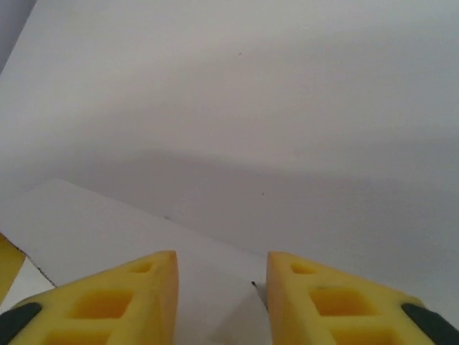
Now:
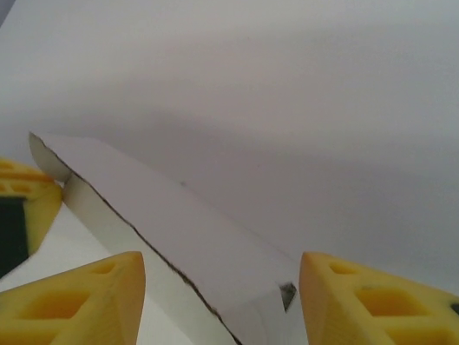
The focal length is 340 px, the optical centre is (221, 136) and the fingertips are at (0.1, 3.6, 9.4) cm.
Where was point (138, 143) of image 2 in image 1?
[131, 181]
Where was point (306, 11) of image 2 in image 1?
[302, 16]
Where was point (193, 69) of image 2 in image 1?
[187, 93]
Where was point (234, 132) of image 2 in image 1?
[233, 158]
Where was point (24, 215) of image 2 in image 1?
out of view
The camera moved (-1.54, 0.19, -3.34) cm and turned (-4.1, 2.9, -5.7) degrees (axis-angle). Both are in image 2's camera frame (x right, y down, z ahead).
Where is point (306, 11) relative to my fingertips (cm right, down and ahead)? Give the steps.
In image 1: (302, 16)
Lens distortion: small
Corrected for the turn = (302, 16) rotated by (4.1, -2.9, 5.7) degrees = (299, -2)
Disparity in y = -2 − 11 = -13 px
Pixels from centre = -2 − 136 = -138 px
Depth = (focal length × move down − pixels from centre × move ahead) / disparity = (340 × 0.19 − (-138) × (-3.34)) / (-13) = (64.6 − 460.92) / (-13) = -396.32 / (-13) = 30.5 cm
Right of the camera = (x − centre x) × depth / focal length = (306 − 221) × 30.5 / 340 = 7.6 cm
Down from the camera = (y − centre y) × depth / focal length = (11 − 136) × 30.5 / 340 = -11.2 cm
Offset = (right, down, depth) − fingertips = (7.6, -11.2, 30.5) − (0.1, 3.6, 9.4) = (7.5, -14.8, 21.1) cm
Would the fingertips close on that exact spot? no
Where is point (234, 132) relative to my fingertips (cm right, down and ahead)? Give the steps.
In image 1: (233, 158)
Lens distortion: small
Corrected for the turn = (233, 158) rotated by (4.1, -2.9, 5.7) degrees = (215, 134)
Disparity in x = 215 − 234 = -19 px
Pixels from centre = 215 − 221 = -6 px
Depth = (focal length × move right − pixels from centre × move ahead) / disparity = (340 × (-1.54) − (-6) × (-3.34)) / (-19) = (-523.6 − 20.04) / (-19) = -543.64 / (-19) = 28.6 cm
Right of the camera = (x − centre x) × depth / focal length = (234 − 221) × 28.6 / 340 = 1.1 cm
Down from the camera = (y − centre y) × depth / focal length = (132 − 136) × 28.6 / 340 = -0.3 cm
Offset = (right, down, depth) − fingertips = (1.1, -0.3, 28.6) − (0.1, 3.6, 9.4) = (1.0, -3.9, 19.2) cm
Would the fingertips close on that exact spot? no
